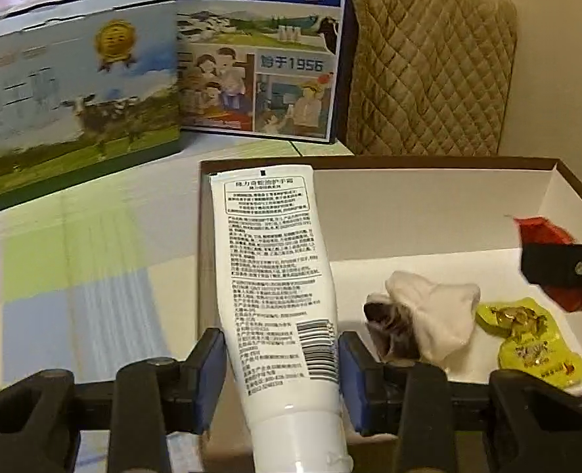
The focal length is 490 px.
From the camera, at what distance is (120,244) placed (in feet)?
1.56

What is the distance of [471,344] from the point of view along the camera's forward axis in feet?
1.33

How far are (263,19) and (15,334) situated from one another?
1.418ft

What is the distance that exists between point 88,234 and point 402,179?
1.040 feet

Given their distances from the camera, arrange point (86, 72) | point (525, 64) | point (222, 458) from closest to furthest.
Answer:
point (222, 458) < point (86, 72) < point (525, 64)

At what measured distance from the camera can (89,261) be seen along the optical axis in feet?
1.49

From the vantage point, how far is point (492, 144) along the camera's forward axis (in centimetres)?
95.0

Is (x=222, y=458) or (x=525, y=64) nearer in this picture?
(x=222, y=458)

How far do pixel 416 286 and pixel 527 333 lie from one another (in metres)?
0.11

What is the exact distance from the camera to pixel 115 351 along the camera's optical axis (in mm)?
380

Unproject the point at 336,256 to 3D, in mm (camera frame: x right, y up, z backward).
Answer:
(44, -19, -471)

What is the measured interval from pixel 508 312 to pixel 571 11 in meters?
0.65

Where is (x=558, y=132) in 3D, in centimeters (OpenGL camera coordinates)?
(51.7, 19.8, -83.5)

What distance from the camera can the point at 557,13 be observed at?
74.4 cm

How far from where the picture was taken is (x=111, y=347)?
383 millimetres

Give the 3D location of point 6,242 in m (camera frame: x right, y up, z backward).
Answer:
(-0.302, -0.008, -0.460)

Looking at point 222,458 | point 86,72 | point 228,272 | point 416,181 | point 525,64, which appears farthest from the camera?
point 525,64

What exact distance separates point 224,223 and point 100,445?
232mm

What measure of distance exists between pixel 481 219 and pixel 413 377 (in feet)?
1.33

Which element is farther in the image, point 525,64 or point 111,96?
point 525,64

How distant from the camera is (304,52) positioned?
0.56 m

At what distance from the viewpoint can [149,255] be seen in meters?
0.47
